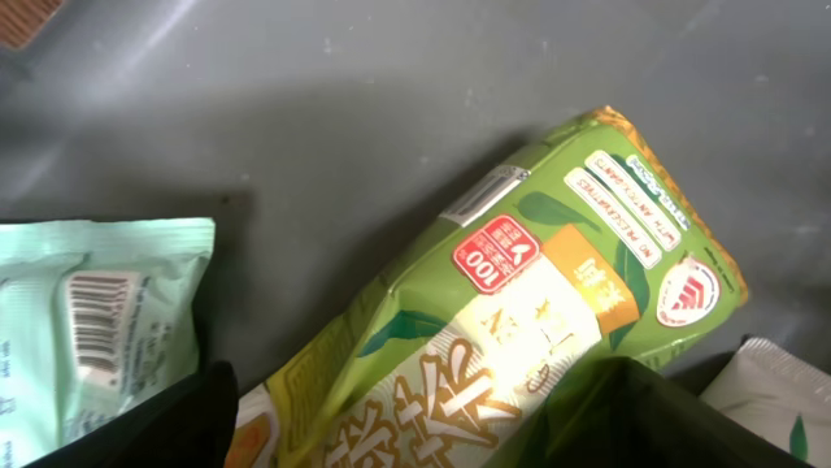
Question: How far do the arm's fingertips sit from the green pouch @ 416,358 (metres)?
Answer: 0.017 m

